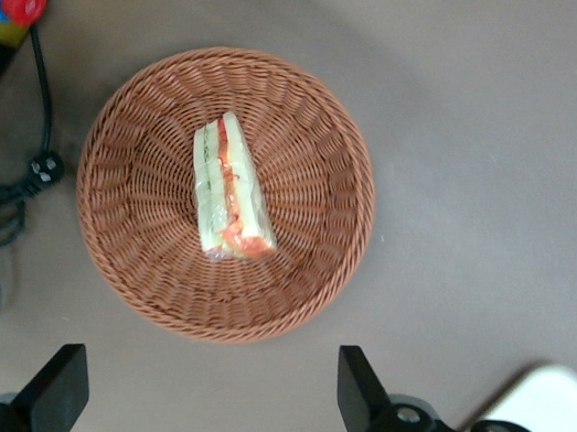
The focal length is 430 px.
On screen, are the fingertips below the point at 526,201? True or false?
true
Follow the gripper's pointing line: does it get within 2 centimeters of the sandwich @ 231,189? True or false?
false
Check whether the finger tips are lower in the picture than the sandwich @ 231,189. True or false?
true
